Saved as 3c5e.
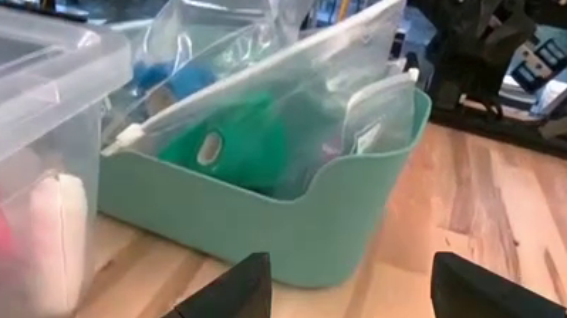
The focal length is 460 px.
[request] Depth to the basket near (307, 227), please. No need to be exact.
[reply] 29 cm
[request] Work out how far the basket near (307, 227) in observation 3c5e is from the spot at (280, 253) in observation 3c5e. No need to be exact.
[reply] 3 cm
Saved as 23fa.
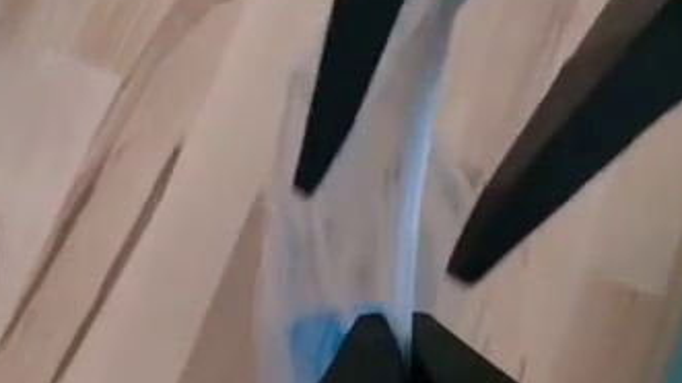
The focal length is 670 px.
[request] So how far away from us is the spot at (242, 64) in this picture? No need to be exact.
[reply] 36 cm
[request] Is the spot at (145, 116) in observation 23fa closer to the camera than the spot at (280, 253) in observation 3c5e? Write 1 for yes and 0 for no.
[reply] 0
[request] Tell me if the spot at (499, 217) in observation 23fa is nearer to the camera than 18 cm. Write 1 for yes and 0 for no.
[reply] 1
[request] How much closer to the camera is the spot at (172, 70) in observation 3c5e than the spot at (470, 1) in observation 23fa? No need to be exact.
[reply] 8 cm
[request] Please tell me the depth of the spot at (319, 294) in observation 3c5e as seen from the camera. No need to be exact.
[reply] 31 cm
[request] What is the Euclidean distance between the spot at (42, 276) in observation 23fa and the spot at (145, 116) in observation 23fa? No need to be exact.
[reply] 10 cm
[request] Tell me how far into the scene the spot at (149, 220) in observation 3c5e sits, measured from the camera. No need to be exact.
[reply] 33 cm
